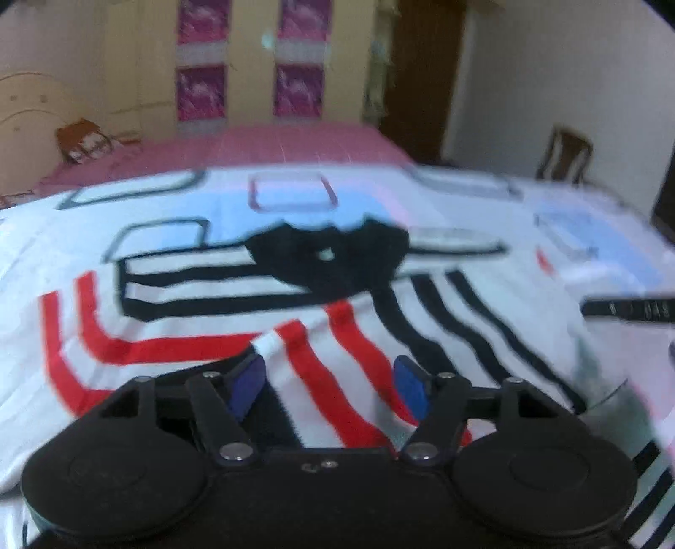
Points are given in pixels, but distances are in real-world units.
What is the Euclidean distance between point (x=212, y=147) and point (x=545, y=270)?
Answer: Looks like 1.42 metres.
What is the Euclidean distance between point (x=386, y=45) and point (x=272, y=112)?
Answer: Looks like 1.19 metres.
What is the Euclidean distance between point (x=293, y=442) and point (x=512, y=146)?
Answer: Looks like 2.73 metres.
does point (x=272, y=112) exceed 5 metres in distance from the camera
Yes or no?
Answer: No
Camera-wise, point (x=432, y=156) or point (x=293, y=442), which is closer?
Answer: Point (x=293, y=442) is the nearer one.
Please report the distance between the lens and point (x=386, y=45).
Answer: Roughly 2.04 metres from the viewpoint.
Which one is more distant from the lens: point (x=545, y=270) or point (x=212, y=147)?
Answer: Point (x=212, y=147) is the more distant one.
